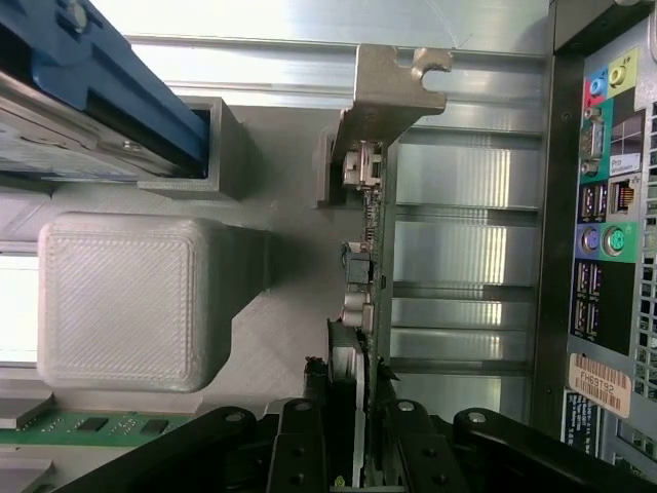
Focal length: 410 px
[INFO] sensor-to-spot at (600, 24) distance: 16.5cm
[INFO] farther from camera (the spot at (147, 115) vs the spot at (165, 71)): the spot at (165, 71)
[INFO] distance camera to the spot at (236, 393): 20.5cm
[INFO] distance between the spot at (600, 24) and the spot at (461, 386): 17.7cm
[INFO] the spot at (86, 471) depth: 20.5cm
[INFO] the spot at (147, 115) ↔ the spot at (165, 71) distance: 11.3cm
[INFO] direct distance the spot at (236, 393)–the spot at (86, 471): 8.7cm
